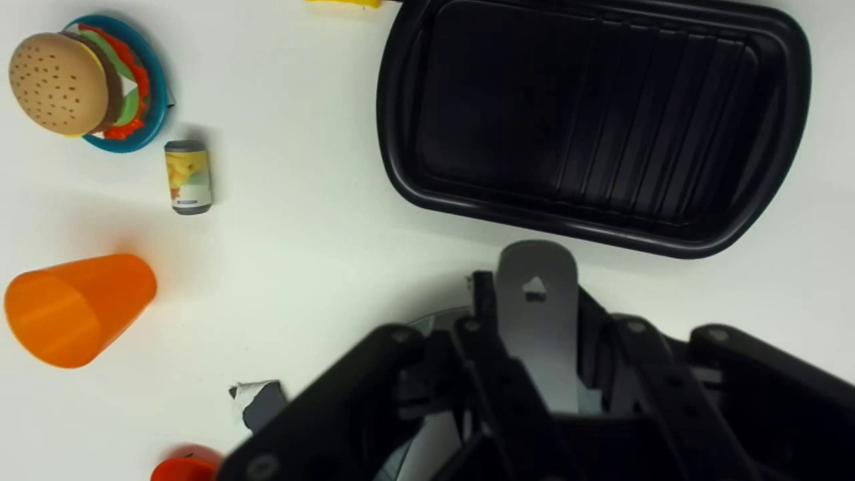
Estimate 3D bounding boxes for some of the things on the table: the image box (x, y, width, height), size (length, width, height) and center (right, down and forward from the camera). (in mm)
- small yellow can: [164, 140, 48, 75]; [55, 25, 29]; [-185, -52, 392] mm

